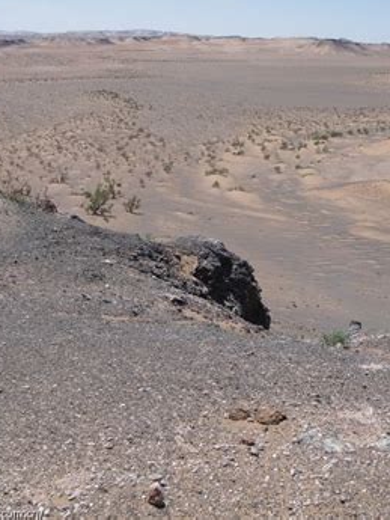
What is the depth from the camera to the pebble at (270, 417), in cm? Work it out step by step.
Edges: (253, 417), (287, 417)
Physical span across the view ≈ 24.8 cm
Apparent span = 287 - 253 = 34 px
Focal length ≈ 800 px
Distance = focal length × physical span / apparent span = 800 × 24.8 / 34 = 583.5 cm
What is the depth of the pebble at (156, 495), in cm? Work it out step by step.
Edges: (157, 481), (157, 508)
Physical span across the view ≈ 16.2 cm
Apparent span = 508 - 481 = 27 px
Distance = focal length × physical span / apparent span = 800 × 16.2 / 27 = 480.0 cm
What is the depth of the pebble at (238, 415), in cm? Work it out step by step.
Edges: (227, 414), (250, 414)
Physical span across the view ≈ 17.3 cm
Apparent span = 250 - 227 = 23 px
Distance = focal length × physical span / apparent span = 800 × 17.3 / 23 = 601.7 cm
